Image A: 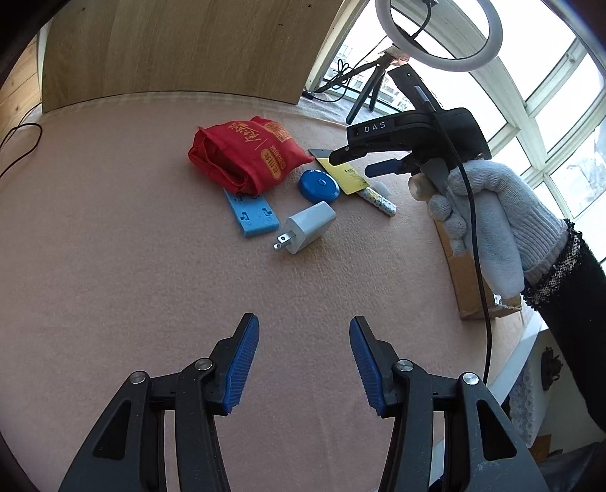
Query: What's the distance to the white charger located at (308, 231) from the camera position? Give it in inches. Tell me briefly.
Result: About 7.7 inches from the camera.
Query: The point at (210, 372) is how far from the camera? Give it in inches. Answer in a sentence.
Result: Its depth is about 2.8 inches.
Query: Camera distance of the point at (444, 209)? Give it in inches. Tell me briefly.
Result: About 7.1 inches from the camera.
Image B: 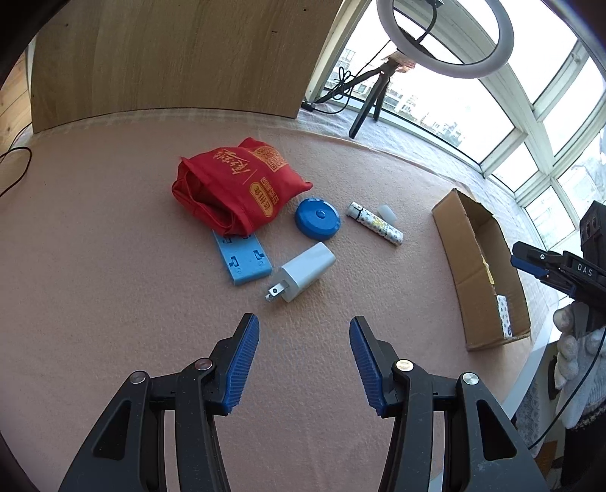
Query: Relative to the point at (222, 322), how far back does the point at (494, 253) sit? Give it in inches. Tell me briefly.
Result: Approximately 7.5 inches.
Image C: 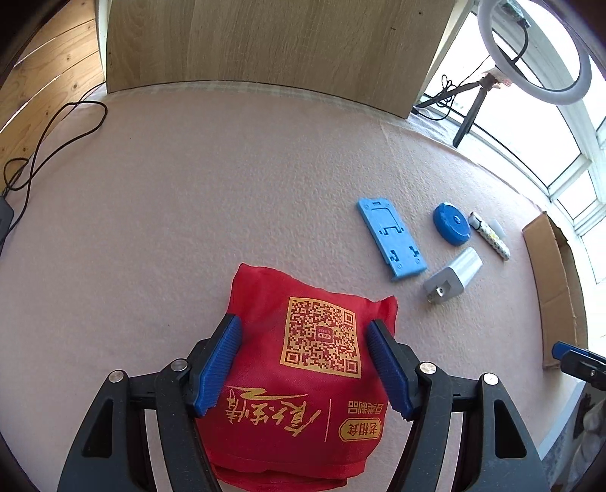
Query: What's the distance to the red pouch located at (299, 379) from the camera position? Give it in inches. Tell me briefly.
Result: Estimated at 3.4 inches.
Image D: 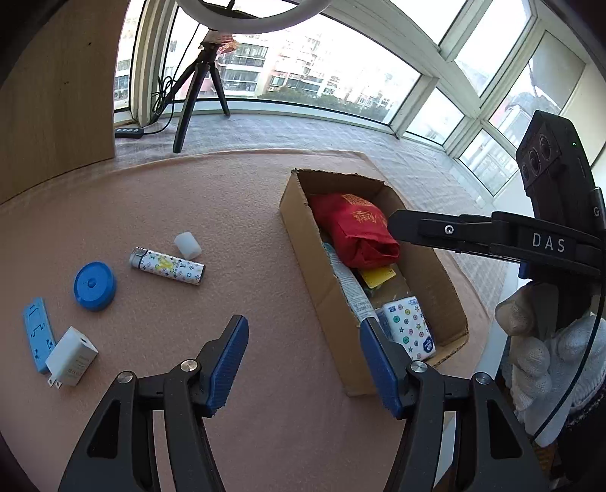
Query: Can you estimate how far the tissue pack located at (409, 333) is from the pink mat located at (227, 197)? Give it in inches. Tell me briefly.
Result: Somewhere around 11.0 inches.
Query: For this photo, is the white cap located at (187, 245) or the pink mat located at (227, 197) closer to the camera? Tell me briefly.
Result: Looks like the white cap.
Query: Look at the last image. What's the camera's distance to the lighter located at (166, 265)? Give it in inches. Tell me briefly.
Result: Estimated at 7.9 inches.
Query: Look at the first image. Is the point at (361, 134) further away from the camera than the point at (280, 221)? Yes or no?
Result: No.
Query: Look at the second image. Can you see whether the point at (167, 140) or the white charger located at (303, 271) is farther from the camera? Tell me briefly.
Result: Looks like the point at (167, 140).
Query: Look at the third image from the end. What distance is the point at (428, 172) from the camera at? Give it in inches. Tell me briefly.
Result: 18.5 inches, roughly.
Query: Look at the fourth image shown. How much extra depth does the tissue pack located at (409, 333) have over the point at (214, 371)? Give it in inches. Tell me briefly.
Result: About 6.0 inches further away.
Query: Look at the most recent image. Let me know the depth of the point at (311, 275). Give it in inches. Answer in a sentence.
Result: That's 9.5 inches.
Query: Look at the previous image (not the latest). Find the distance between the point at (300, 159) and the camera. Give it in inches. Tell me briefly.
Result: Looks like 8.2 inches.
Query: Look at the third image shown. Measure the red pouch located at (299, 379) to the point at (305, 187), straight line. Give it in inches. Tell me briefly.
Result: Just about 6.0 inches.
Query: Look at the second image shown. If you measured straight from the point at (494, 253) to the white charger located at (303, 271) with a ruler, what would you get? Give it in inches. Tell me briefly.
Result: 17.1 inches
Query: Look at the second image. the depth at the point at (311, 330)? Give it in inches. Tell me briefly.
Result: 7.7 inches, roughly.
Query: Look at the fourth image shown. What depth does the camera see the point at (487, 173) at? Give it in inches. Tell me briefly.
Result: About 44.1 inches.
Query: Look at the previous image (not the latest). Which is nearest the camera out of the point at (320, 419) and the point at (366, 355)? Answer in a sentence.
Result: The point at (320, 419) is nearer.
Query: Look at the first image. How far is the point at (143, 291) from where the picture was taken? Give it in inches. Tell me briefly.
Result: Somewhere near 5.9 inches.
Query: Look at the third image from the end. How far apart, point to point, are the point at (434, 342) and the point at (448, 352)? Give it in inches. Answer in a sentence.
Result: They're about 1.2 inches apart.
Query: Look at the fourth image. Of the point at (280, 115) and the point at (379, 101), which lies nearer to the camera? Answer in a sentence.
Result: It's the point at (280, 115).
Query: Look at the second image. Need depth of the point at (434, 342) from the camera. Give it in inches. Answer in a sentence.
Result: I'd estimate 9.3 inches.
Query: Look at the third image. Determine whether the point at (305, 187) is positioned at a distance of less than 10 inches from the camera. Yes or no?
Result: Yes.
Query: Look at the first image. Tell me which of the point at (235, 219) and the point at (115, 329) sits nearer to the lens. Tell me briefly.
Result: The point at (115, 329), by the look of it.
